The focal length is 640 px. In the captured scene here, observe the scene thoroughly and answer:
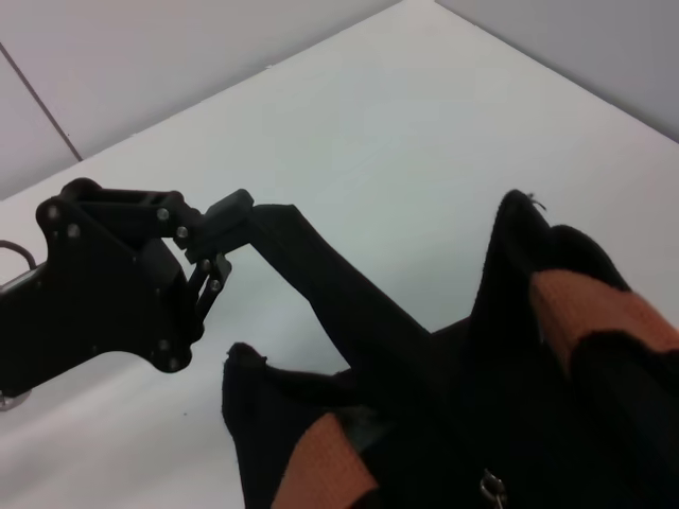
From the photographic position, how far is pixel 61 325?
250 millimetres

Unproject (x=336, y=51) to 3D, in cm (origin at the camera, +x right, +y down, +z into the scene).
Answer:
(-1.0, -21.0, 66.1)

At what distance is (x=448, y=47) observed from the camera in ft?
2.028

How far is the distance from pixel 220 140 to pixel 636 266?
1.240ft

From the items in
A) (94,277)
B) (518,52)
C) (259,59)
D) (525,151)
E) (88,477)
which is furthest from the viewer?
(259,59)

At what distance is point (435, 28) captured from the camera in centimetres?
64.7

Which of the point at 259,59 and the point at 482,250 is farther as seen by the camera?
the point at 259,59

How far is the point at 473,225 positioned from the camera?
461 millimetres

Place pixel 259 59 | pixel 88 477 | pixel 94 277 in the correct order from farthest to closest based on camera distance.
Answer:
1. pixel 259 59
2. pixel 88 477
3. pixel 94 277

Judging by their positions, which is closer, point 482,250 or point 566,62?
point 482,250

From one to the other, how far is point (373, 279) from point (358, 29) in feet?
1.134

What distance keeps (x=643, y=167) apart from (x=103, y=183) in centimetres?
45.7

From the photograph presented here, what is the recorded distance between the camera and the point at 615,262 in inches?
16.19

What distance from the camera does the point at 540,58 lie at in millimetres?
570

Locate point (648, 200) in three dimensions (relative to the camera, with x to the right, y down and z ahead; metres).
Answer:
(0.204, -0.037, 0.438)

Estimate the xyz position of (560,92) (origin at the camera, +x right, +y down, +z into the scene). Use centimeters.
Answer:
(17.7, -13.5, 53.5)

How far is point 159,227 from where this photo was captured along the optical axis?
0.788ft

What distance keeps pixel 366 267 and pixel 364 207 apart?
0.206 feet

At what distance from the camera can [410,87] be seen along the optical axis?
590 millimetres

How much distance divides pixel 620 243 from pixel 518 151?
117 millimetres

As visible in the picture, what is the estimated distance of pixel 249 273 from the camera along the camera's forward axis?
0.481 m

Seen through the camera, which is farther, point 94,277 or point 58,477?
point 58,477

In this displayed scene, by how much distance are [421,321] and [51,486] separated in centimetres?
25.0
